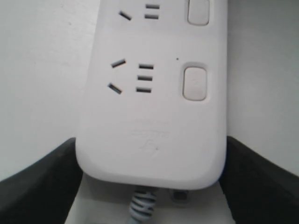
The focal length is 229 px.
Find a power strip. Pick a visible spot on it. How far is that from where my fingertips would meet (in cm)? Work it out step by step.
Where the fingertips would meet: at (151, 162), depth ≈ 12.0 cm
Power strip: at (154, 116), depth ≈ 11.2 cm
Ahead = object depth − fingertip depth = 11.2 − 12.0 = -0.8 cm
Right of the fingertips ≈ 0.1 cm
Down from the fingertips ≈ -2.4 cm
Straight-line distance = √(ahead² + right² + down²) = √((-0.8)² + 0.1² + (-2.4)²) = 2.5 cm
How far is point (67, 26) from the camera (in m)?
0.158
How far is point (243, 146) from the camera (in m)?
0.104
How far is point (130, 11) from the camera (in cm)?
13.2
